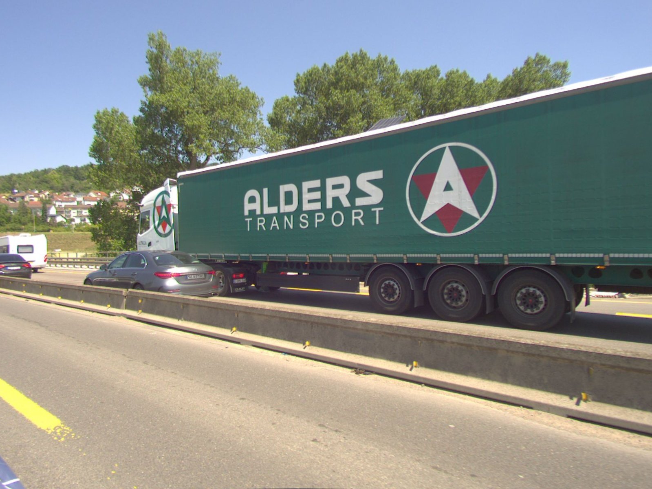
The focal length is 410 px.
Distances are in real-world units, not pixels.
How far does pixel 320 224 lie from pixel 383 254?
1.98 m

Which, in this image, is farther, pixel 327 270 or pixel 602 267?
pixel 327 270

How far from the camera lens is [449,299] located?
33.1 feet

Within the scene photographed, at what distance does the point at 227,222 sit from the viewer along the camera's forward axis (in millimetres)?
11964

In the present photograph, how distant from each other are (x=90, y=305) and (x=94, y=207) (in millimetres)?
44067

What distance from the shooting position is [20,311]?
9674 millimetres

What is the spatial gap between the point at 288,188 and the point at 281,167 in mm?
584

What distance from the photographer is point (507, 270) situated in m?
7.80

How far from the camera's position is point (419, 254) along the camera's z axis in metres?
8.30

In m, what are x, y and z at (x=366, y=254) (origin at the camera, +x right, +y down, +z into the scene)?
(0.87, 0.22, 9.05)

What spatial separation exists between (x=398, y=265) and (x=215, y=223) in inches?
238

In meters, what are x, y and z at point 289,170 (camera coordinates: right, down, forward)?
(-0.94, -1.85, 10.44)

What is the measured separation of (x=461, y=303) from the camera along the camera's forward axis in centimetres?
1047

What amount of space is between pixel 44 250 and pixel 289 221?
24.8m

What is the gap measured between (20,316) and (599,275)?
11.6 m

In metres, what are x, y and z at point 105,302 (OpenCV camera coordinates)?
(-5.04, 1.30, 9.00)

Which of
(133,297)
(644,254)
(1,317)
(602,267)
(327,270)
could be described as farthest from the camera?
(327,270)

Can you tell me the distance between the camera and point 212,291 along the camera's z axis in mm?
9159

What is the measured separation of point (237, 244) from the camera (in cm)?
1161

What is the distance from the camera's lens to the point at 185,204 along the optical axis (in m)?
13.3

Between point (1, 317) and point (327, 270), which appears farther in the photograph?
point (327, 270)

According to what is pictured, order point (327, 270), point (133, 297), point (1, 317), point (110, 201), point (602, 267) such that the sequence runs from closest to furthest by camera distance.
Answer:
point (602, 267)
point (133, 297)
point (1, 317)
point (327, 270)
point (110, 201)

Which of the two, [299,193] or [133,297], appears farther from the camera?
[299,193]
